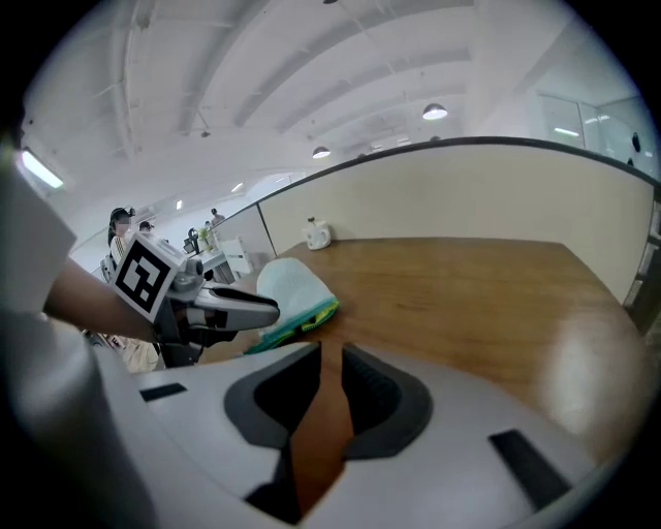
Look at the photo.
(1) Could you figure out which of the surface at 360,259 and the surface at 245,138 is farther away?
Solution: The surface at 245,138.
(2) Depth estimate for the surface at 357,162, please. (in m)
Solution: About 0.44 m.
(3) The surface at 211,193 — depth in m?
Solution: About 3.23 m.
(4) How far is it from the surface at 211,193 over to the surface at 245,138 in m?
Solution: About 1.67 m.
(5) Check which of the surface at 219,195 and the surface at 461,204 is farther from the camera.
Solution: The surface at 219,195.
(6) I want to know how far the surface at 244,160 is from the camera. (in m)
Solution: About 3.26 m.
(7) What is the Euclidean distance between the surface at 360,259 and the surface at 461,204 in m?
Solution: About 0.32 m.
